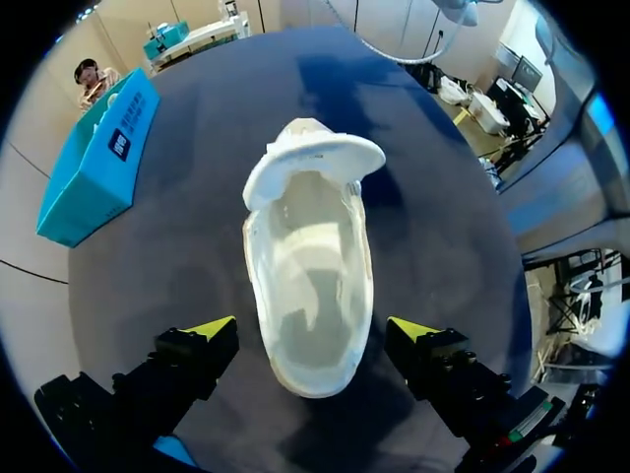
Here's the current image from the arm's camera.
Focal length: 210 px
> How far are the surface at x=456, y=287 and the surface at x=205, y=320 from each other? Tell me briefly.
My estimate is 32.4 centimeters.
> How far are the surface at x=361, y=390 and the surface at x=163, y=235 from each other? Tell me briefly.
My estimate is 33.7 centimeters.
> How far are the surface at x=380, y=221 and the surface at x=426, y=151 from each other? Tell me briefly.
My estimate is 16.1 centimeters.
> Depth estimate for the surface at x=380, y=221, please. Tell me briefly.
24.8 centimeters or so.
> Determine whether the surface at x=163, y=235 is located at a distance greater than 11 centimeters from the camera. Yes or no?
yes
